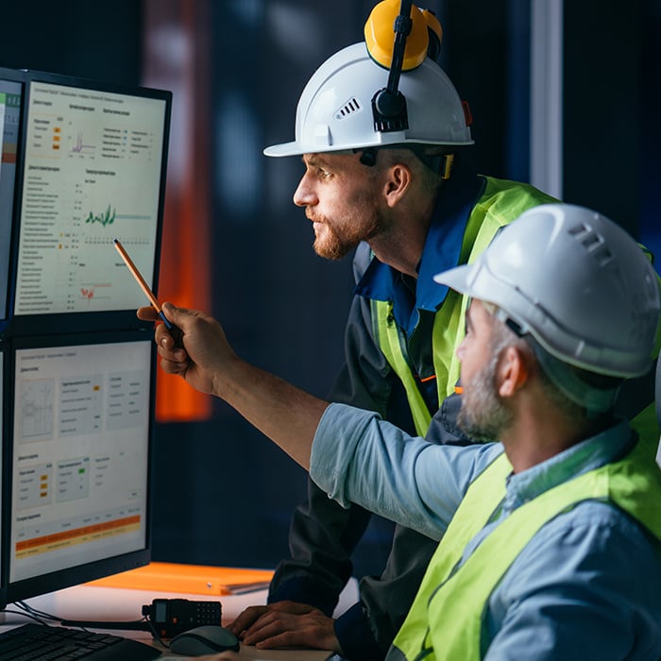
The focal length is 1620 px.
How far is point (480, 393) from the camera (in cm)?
174.8
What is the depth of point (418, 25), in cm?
227.5
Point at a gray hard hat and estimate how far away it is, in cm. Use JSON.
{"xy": [570, 287], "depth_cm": 169.4}
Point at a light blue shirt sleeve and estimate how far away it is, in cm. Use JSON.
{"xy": [393, 468], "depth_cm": 202.4}
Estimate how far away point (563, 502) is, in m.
1.691
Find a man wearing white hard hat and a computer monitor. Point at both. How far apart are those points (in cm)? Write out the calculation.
Man wearing white hard hat: pixel (398, 302), depth ≈ 234.5 cm
Computer monitor: pixel (78, 459), depth ≈ 215.2 cm
Offset across the image ≈ 48.2 cm
Depth offset = 234.5 - 215.2 = 19.3 cm
Distance = √(offset across the image² + depth offset²) = √(48.2² + 19.3²) = 51.9 cm
